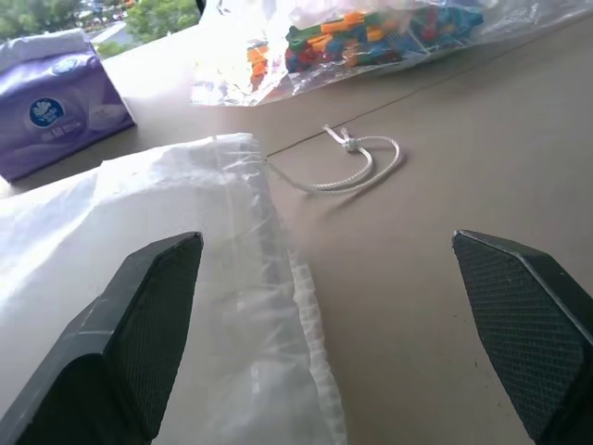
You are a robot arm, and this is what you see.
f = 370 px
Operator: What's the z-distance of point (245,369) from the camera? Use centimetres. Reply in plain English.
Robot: Point (245,369) sits 11.7cm from the camera.
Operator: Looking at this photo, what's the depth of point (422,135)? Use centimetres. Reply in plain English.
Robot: The distance from the camera to point (422,135) is 21.4cm.
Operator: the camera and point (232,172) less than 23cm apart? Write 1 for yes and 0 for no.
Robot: 1
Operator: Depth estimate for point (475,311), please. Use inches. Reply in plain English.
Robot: The range from the camera to point (475,311) is 3.5in.
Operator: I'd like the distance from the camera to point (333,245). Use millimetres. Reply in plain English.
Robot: Point (333,245) appears at a camera distance of 170mm.
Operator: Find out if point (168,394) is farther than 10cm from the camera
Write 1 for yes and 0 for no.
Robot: 0
